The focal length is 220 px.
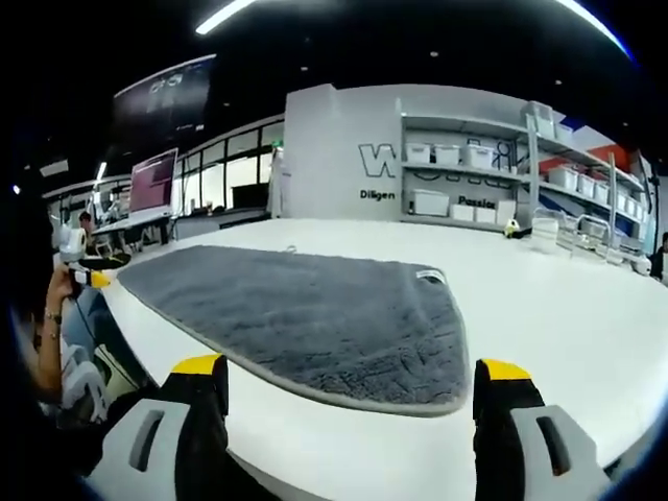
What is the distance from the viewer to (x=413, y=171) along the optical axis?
100.17 inches

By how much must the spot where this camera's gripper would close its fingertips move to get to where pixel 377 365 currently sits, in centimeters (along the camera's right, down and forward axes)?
(1.2, 2.7, 3.1)

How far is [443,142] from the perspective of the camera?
2310mm

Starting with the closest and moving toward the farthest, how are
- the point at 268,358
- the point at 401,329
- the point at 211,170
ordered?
the point at 268,358, the point at 401,329, the point at 211,170

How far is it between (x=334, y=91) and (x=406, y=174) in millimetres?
1654

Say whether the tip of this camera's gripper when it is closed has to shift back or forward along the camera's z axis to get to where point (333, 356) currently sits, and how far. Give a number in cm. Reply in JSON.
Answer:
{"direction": "forward", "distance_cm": 4.5}

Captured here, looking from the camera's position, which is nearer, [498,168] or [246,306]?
[246,306]

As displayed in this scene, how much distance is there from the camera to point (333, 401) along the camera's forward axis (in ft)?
0.430

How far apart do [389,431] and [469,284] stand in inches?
11.64

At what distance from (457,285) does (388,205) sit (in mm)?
2592

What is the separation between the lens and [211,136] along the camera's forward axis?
3740 mm

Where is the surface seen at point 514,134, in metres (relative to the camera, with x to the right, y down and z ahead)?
(1.887, -1.437, 1.646)

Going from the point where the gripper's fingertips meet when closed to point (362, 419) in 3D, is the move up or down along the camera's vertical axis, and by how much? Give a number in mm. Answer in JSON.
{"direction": "down", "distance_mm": 49}

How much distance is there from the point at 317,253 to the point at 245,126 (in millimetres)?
4517

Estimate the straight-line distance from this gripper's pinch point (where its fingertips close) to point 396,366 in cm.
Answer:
4.8

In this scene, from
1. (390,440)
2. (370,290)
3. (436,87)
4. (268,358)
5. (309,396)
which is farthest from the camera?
(436,87)

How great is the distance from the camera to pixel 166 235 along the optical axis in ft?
2.400

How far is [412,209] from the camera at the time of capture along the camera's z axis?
93.54 inches

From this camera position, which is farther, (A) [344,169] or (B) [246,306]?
(A) [344,169]

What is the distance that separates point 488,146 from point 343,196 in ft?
6.921

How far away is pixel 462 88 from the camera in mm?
1961

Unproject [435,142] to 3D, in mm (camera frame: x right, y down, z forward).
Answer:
(1116, -1497, 2343)

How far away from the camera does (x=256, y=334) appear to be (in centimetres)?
19.8

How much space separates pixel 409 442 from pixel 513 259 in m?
0.583

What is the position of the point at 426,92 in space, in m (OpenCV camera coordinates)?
(1.051, -2.246, 2.164)

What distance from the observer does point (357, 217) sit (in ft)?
9.749

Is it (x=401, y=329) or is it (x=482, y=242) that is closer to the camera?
(x=401, y=329)
